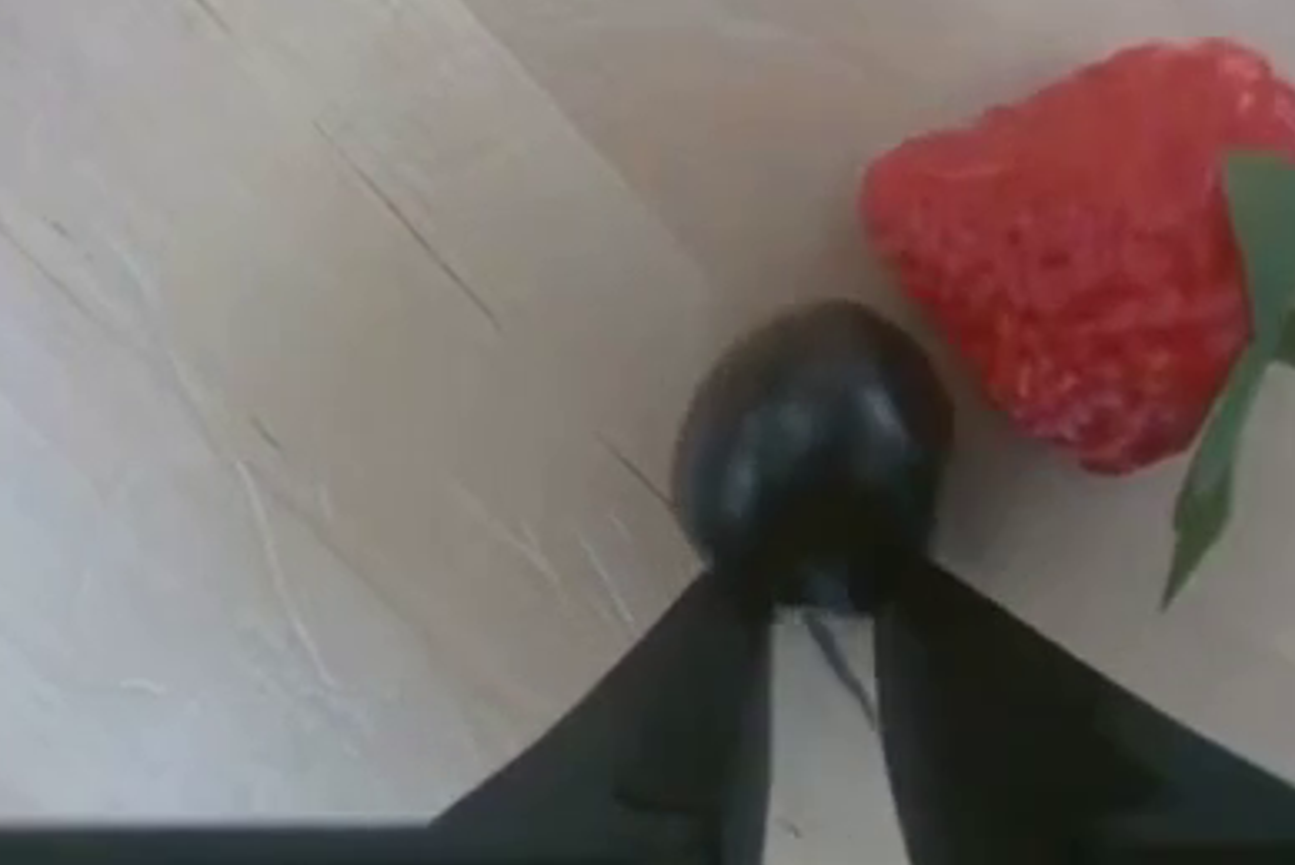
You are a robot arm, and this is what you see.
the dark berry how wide Approx. 2.2 centimetres
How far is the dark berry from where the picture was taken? Approx. 8.7 centimetres
